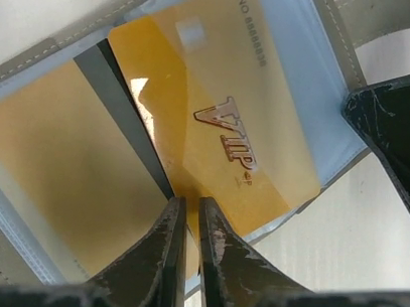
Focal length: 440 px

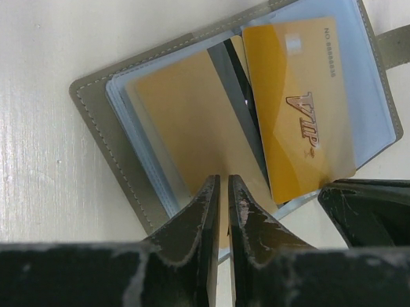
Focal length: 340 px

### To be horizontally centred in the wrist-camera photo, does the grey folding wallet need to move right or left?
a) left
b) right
b

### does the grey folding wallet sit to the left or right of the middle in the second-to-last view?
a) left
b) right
b

